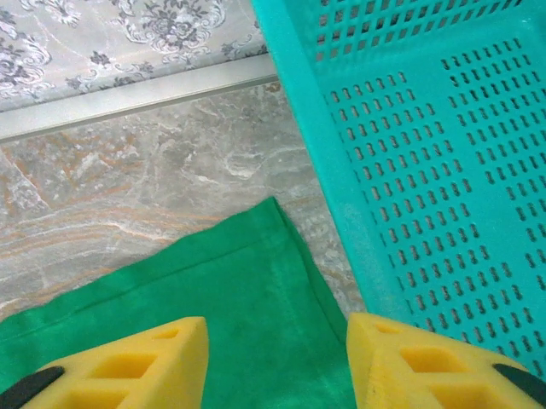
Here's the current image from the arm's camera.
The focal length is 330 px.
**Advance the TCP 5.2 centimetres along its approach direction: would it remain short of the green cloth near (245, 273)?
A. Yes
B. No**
A

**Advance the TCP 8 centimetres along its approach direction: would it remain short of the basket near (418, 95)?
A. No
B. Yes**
B

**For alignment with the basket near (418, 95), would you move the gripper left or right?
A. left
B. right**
B

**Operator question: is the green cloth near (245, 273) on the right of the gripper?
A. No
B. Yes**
A

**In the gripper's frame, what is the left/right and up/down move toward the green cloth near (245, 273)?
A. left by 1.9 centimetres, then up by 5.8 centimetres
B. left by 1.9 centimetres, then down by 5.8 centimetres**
B

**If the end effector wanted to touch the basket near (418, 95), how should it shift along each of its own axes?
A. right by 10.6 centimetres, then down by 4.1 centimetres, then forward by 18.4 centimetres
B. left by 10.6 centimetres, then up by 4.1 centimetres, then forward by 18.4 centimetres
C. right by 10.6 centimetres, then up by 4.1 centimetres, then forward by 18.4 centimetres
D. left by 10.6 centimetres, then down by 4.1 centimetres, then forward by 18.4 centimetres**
C

